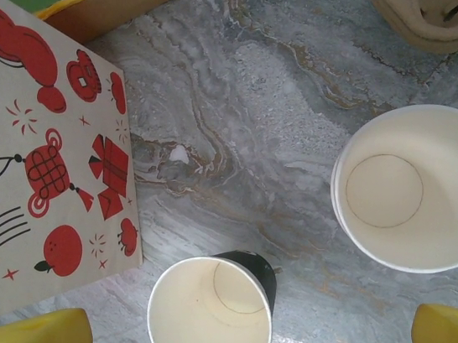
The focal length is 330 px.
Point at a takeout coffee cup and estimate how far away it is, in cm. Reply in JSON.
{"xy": [424, 179], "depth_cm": 26.0}
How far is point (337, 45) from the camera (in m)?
0.301
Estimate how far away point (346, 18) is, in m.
0.299
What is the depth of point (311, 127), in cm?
30.7
